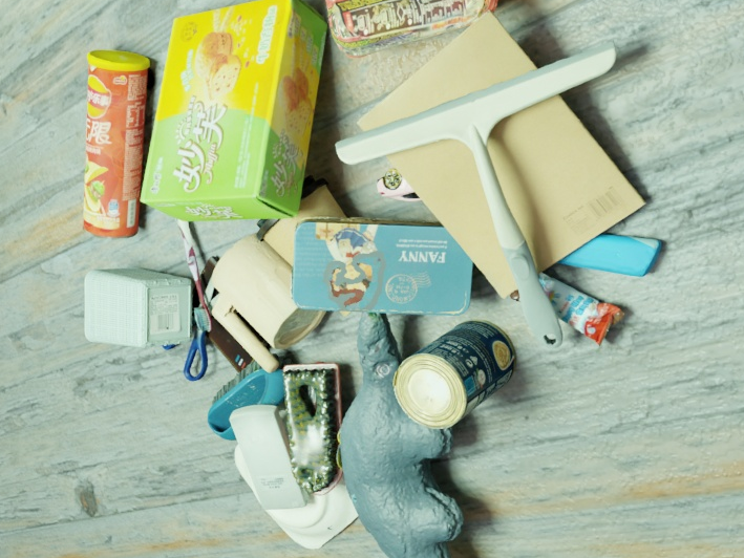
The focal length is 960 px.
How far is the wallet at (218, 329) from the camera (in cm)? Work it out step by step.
Edge pixels: (205, 263), (248, 369)
Real size across the line of sight: about 13.6 cm
Size in pixels = sqrt((248 - 205)^2 + (369 - 263)^2) = 114 px
Depth = focal length * real size / size in pixels = 960 * 13.6 / 114 = 114.5 cm
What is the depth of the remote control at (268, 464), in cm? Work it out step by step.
Edge pixels: (250, 405), (283, 509)
Real size across the line of sight: about 12.3 cm
Size in pixels = sqrt((283 - 250)^2 + (509 - 405)^2) = 109 px
Depth = focal length * real size / size in pixels = 960 * 12.3 / 109 = 108.3 cm
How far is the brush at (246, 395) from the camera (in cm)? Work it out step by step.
Edge pixels: (209, 427), (282, 371)
Real size across the line of sight: about 10.6 cm
Size in pixels = sqrt((282 - 209)^2 + (427 - 371)^2) = 92 px
Depth = focal length * real size / size in pixels = 960 * 10.6 / 92 = 110.6 cm
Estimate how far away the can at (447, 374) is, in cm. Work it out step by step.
Edge pixels: (405, 412), (503, 331)
Real size across the line of sight: about 12.1 cm
Size in pixels = sqrt((503 - 405)^2 + (412 - 331)^2) = 127 px
Depth = focal length * real size / size in pixels = 960 * 12.1 / 127 = 91.5 cm
